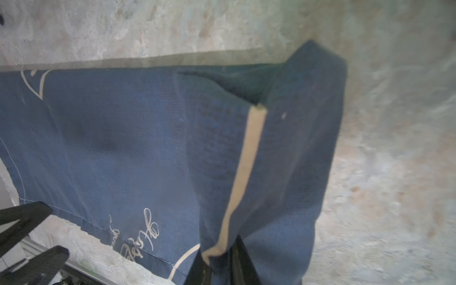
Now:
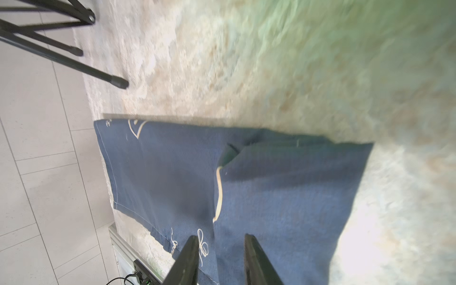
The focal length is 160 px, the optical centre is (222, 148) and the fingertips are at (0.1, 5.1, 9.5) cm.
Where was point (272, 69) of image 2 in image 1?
out of view
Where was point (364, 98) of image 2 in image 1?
[276, 13]
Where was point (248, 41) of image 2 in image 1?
out of view
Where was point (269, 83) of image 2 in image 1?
[185, 3]
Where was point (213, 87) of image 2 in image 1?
[122, 15]
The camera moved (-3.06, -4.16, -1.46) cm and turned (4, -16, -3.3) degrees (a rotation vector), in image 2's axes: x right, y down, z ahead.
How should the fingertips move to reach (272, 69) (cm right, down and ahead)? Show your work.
Same point in image 1: out of view, so can't triangulate
Depth by eye ~ 14.7 cm
Right of the camera ~ 4.6 cm
Down from the camera ~ -6.8 cm
From the fingertips = (right, down, depth) - fingertips = (4.6, -6.8, 14.7) - (0.1, 5.1, 9.5) = (4.5, -11.9, 5.2) cm
Between the fingers? no
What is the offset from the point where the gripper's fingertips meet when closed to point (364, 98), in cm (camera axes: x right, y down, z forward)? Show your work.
Same point in image 1: (276, 13)
Lens distortion: small
With the camera's turn undone = (276, 13) rotated by (-4, 16, 3.3) degrees = (336, 17)
Disparity in y = 17 - 98 = -81 px
Pixels from centre = 17 - 148 = -131 px
Depth = (focal length * move down - pixels from centre * move ahead) / disparity = (160 * (-4.16) - (-131) * (-1.46)) / (-81) = (-665.6 - 191.26) / (-81) = -856.86 / (-81) = 10.6 cm
Right of the camera ~ 9.5 cm
Down from the camera ~ -3.1 cm
From the fingertips = (right, down, depth) - fingertips = (9.5, -3.1, 10.6) - (0.1, 5.1, 9.5) = (9.4, -8.2, 1.1) cm
Between the fingers? no
